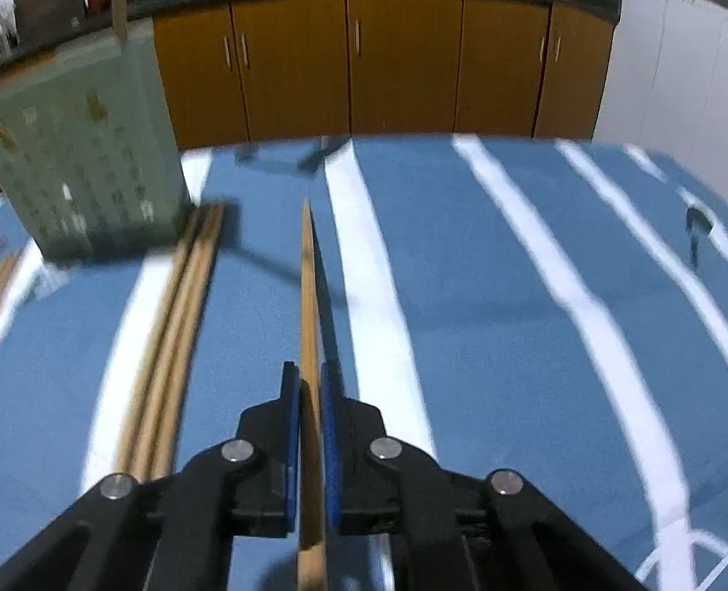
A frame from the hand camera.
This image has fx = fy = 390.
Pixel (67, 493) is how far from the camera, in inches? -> Roughly 5.0 inches.
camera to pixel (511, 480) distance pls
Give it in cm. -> Looks like 7.0 centimetres.
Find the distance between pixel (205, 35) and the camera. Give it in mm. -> Approximately 1011 millimetres.
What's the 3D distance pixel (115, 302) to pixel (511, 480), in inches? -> About 9.2 inches, straight-line.
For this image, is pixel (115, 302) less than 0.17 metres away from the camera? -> No.
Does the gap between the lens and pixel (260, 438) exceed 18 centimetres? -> No.
